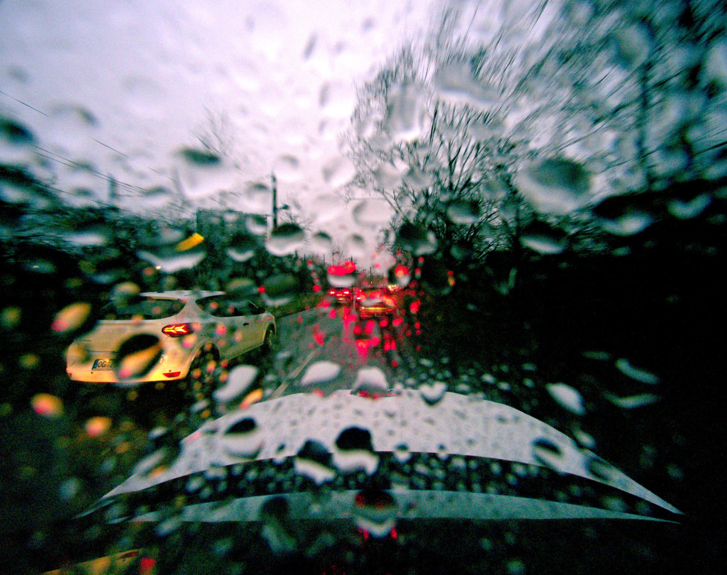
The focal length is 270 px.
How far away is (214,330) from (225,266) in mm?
7529

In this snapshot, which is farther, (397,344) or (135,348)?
(397,344)

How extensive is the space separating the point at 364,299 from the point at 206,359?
7.54m

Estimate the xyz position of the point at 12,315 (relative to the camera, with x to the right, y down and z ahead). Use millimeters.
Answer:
(-22736, 1862, 17353)

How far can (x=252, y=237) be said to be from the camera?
105 ft

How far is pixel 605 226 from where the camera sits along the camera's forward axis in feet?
31.2

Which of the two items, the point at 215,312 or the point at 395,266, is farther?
the point at 395,266

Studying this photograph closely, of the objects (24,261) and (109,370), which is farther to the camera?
(24,261)

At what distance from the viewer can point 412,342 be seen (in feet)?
35.9

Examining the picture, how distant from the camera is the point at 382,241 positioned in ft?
114

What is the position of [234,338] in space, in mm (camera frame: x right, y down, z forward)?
(-2472, 950, 4994)

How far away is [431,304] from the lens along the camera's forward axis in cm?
1495

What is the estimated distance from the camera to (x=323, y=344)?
7520 mm

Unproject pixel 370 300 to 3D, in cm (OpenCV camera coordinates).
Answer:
(6, 61, 1134)

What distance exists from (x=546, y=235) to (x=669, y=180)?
12614mm

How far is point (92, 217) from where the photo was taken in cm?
3084

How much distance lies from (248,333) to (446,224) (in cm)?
1186

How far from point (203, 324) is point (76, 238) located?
30.0 meters

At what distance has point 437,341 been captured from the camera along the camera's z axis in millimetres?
7454

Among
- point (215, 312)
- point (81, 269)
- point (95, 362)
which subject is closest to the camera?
point (95, 362)

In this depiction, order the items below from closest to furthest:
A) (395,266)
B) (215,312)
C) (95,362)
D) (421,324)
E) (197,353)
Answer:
(95,362), (197,353), (215,312), (421,324), (395,266)

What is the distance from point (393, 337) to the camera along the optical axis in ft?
37.0

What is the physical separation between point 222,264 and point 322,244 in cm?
2094
